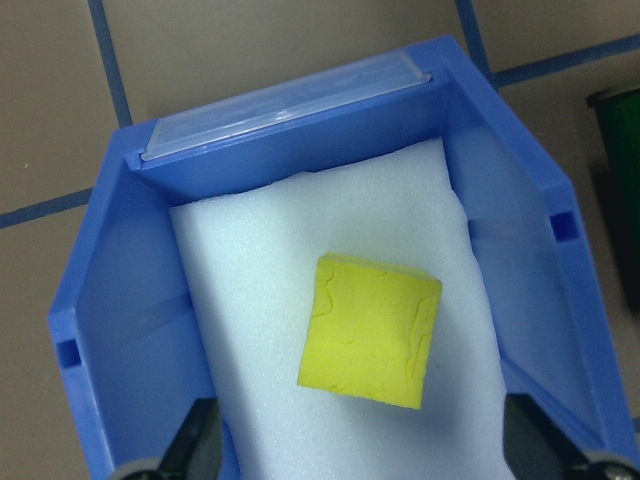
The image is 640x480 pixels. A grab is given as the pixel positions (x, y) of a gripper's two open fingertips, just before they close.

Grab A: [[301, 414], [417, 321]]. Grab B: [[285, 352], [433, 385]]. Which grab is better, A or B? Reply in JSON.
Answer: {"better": "B", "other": "finger_hits_object"}

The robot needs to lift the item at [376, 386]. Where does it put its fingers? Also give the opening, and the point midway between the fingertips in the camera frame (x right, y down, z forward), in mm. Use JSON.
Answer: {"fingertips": [[294, 306], [443, 334]], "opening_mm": 79, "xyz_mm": [23, 42, 243]}

